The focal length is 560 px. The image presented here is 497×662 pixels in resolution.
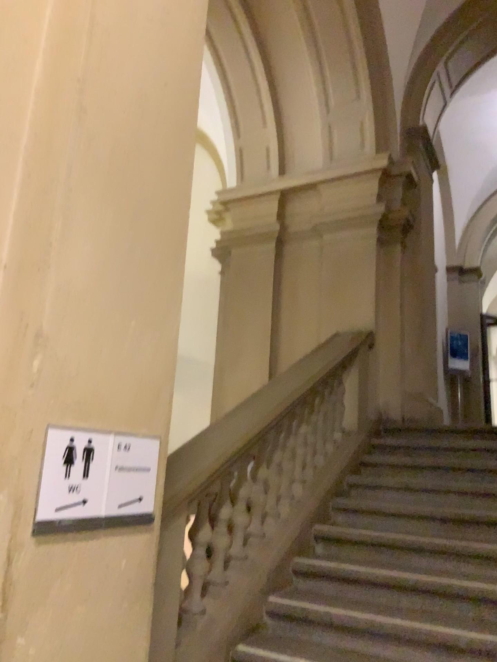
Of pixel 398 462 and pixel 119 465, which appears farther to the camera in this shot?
pixel 398 462

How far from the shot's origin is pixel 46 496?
126cm

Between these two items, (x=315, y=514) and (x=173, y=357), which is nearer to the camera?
(x=173, y=357)

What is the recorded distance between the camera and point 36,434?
1.26 m

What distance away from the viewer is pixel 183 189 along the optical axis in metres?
1.86

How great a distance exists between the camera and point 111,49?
157 centimetres

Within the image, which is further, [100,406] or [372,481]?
[372,481]

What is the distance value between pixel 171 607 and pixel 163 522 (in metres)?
0.33

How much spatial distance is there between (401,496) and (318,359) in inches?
44.5

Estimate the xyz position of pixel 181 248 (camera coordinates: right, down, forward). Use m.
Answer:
(-0.22, -0.26, 1.80)

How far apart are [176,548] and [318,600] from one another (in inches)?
39.4

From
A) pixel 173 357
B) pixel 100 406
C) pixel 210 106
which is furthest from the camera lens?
pixel 210 106

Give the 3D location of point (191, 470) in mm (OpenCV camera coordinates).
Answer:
(-266, 650, 2549)

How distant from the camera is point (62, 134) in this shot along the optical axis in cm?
142

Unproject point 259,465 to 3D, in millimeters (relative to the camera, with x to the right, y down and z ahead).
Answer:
(55, 802, 3264)

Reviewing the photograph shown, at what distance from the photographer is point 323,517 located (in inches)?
140

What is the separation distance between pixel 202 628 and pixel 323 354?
2.23 m

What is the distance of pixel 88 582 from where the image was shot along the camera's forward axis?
1369mm

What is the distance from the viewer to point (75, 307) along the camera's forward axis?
1382mm

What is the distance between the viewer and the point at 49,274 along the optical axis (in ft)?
4.37

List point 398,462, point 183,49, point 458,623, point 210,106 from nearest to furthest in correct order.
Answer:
point 183,49 → point 210,106 → point 458,623 → point 398,462

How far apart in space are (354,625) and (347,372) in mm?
2314

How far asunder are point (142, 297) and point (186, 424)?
1.46 m
